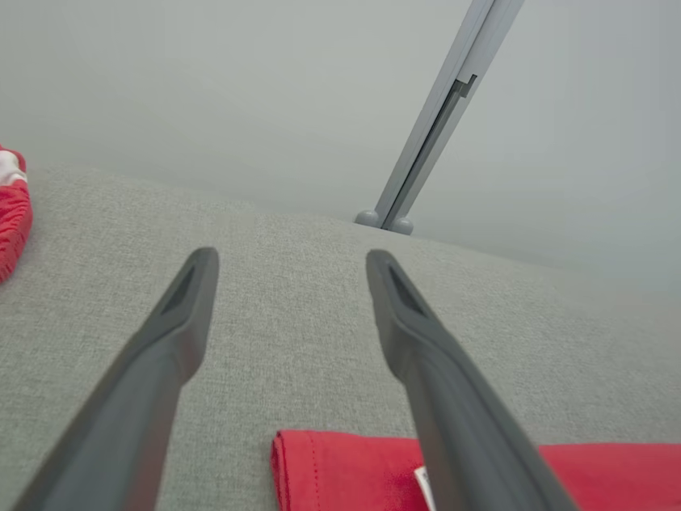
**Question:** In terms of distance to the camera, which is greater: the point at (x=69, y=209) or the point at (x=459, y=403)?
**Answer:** The point at (x=69, y=209).

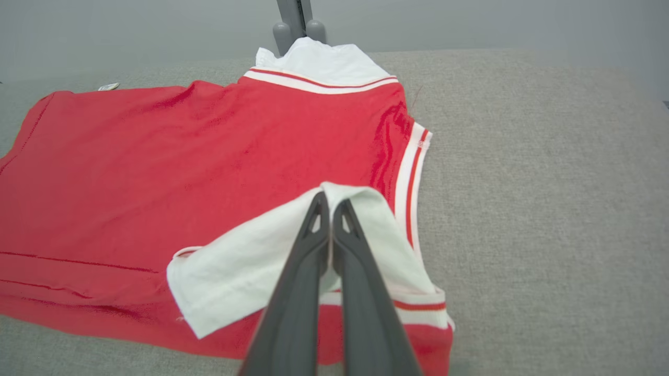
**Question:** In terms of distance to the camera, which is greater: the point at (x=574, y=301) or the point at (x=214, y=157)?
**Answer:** The point at (x=214, y=157).

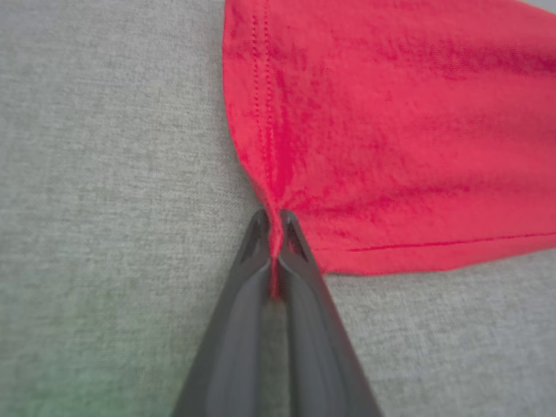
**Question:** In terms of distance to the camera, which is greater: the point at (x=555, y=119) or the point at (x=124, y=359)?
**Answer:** The point at (x=555, y=119).

